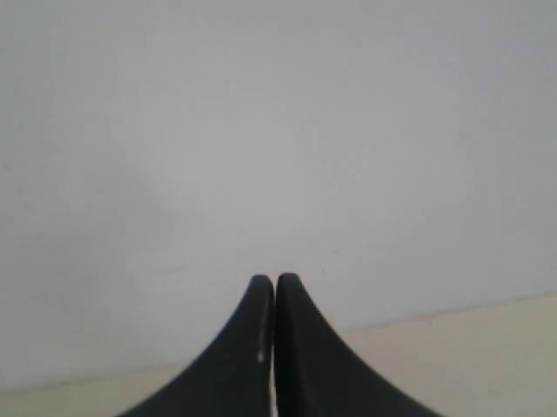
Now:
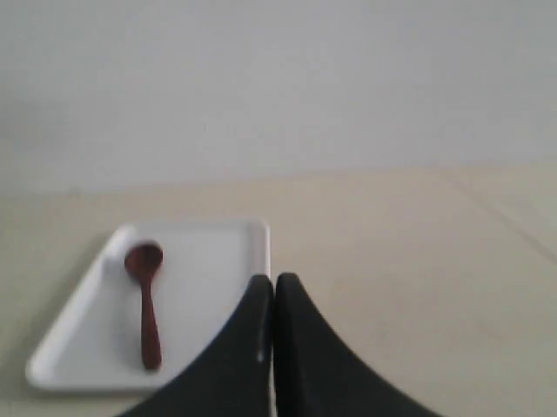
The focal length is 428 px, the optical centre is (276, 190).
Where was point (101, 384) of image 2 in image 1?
out of view
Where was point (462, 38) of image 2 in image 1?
out of view
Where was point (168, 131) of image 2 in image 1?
hidden
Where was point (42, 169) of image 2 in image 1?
[177, 333]
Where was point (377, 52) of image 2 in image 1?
[509, 174]
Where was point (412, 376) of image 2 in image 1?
out of view
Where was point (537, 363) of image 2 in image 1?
out of view
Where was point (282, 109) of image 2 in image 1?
[408, 247]
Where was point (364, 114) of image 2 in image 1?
[505, 239]
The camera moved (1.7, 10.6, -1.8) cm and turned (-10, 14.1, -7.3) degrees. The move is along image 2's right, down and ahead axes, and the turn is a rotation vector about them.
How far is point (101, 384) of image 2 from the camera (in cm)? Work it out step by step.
Match in image 1: out of view, so can't triangulate
Estimated depth: about 33.3 cm
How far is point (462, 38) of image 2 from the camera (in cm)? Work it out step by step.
Match in image 1: out of view, so can't triangulate
Estimated depth: about 62.8 cm
